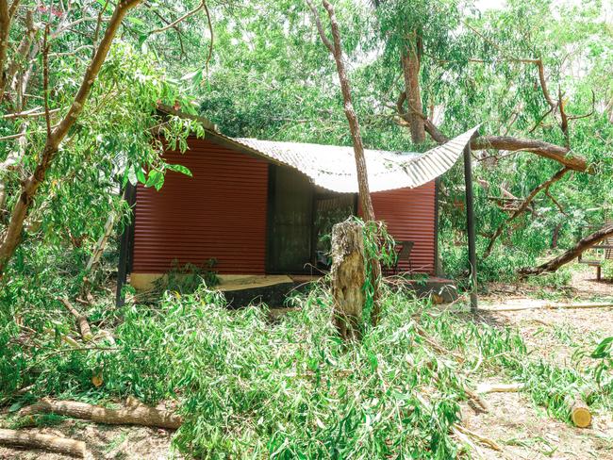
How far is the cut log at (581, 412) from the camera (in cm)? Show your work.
Edges: (580, 399), (580, 428)
Physical size ≈ 21.5 cm
Size in pixels = 428 - 399 = 29 px
Focal length ≈ 510 px
Distance from the camera = focal length · physical size / size in pixels = 510 · 21.5 / 29 = 378.1 cm
